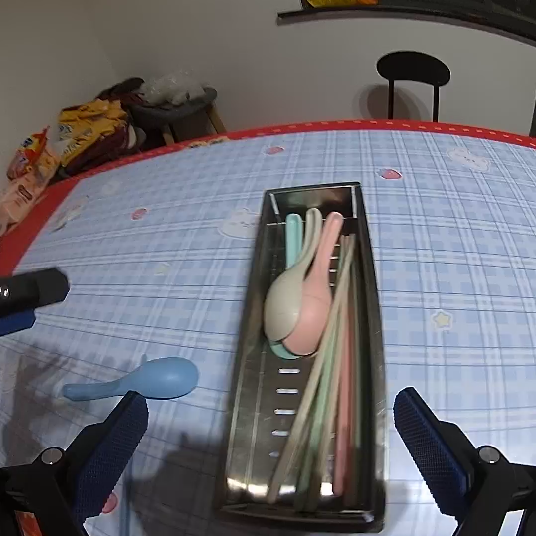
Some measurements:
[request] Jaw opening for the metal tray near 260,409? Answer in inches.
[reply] The span of the metal tray near 260,409 from edge to edge is 3.7 in.
